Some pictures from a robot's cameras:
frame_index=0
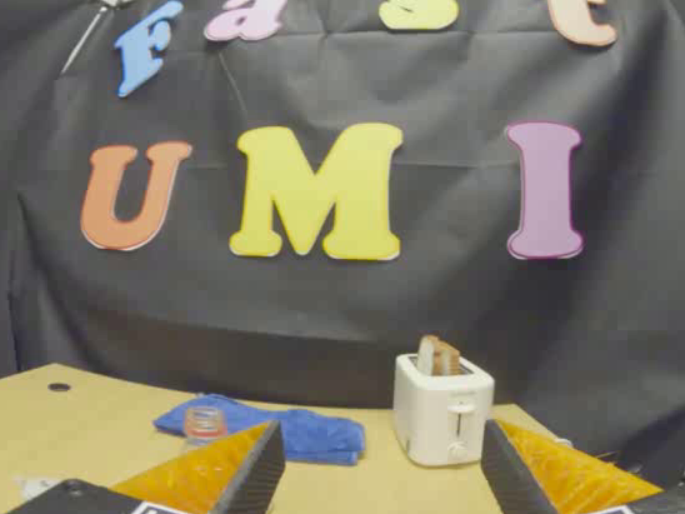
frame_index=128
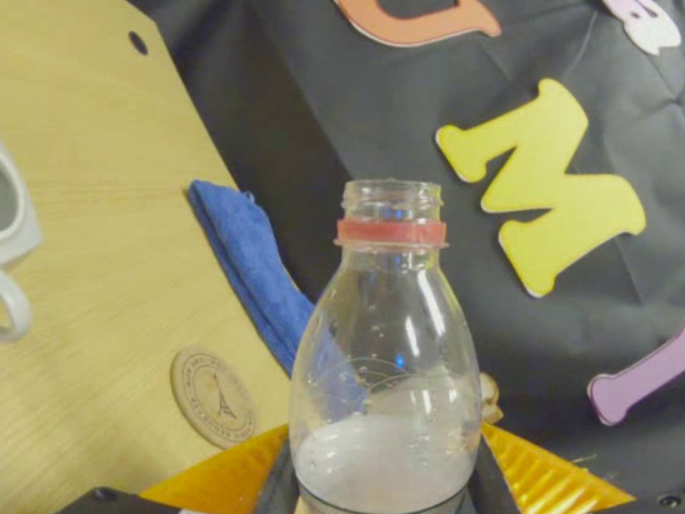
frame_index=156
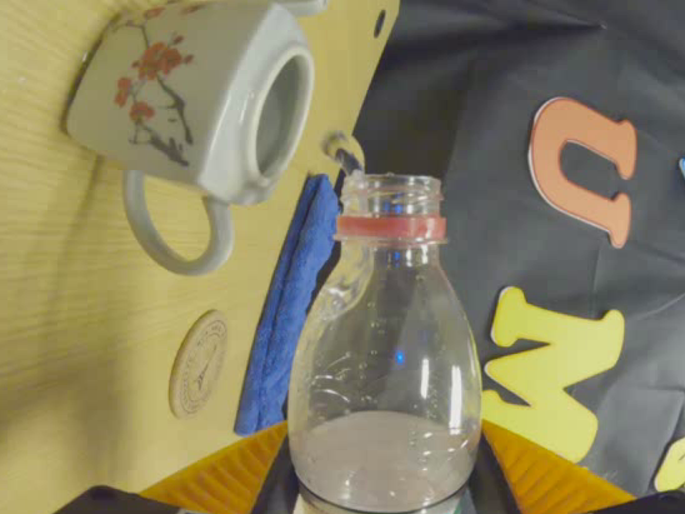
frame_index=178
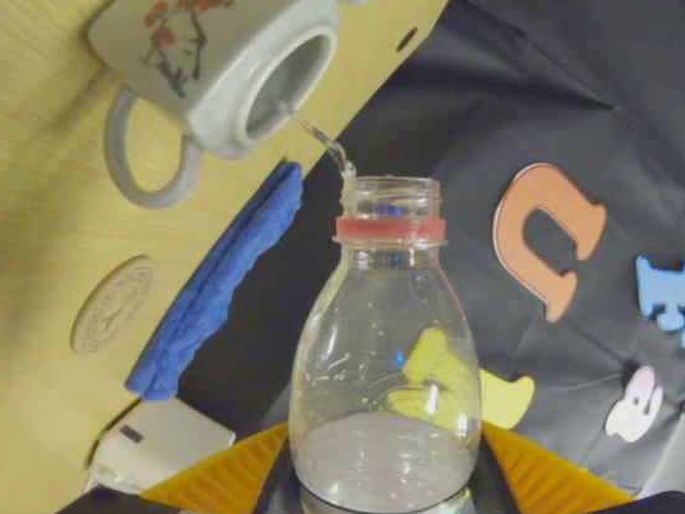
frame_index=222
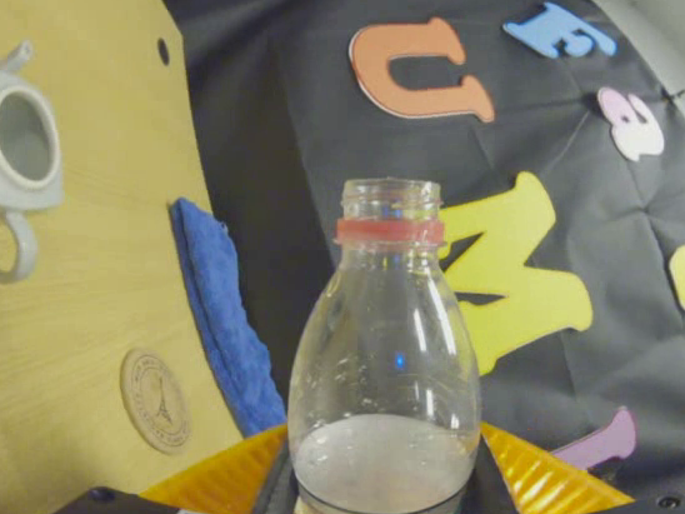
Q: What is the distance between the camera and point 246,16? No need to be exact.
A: 0.85 m
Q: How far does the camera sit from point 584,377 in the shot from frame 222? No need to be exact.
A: 0.67 m
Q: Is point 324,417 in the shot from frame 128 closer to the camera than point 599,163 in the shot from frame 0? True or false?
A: True
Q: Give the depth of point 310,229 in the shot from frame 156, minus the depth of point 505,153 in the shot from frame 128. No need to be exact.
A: -0.20 m
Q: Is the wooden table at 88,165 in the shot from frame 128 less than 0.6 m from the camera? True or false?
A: True
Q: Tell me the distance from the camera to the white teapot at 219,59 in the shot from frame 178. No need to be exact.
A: 0.09 m
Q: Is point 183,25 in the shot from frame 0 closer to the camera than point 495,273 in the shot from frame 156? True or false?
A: False
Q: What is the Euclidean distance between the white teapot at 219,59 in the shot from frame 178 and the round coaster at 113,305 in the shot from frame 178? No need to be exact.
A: 0.29 m
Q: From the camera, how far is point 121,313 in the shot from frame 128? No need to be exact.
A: 0.28 m
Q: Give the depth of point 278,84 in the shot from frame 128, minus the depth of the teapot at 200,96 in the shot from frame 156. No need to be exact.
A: 0.62 m
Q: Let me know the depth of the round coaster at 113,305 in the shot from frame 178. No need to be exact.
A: 0.30 m
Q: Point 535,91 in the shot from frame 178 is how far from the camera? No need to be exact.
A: 0.91 m
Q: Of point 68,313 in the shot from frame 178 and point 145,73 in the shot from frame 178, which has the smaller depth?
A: Point 145,73 in the shot from frame 178
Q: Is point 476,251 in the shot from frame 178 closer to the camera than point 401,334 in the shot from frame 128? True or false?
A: False
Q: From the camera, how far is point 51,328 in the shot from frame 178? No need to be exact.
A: 0.23 m
